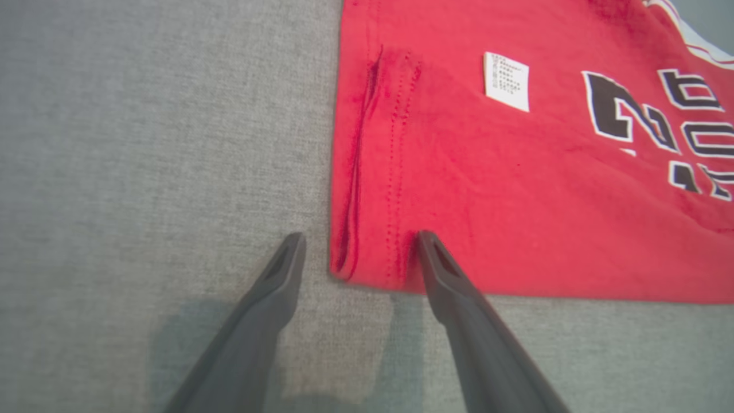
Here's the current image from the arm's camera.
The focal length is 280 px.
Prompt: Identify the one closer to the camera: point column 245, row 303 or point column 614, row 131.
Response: point column 245, row 303

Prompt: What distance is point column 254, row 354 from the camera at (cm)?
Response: 6.3 cm

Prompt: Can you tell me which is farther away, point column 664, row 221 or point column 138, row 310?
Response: point column 664, row 221

